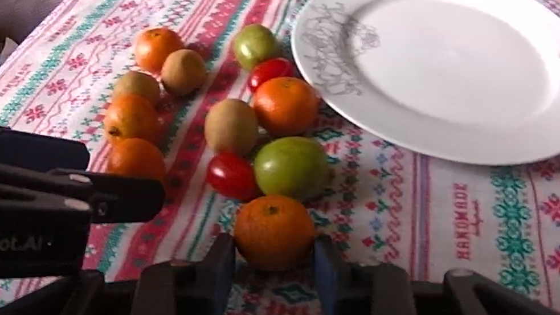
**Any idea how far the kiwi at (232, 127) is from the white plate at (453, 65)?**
145 millimeters

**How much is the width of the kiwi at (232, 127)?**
26 millimeters

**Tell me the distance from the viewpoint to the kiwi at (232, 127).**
201 millimeters

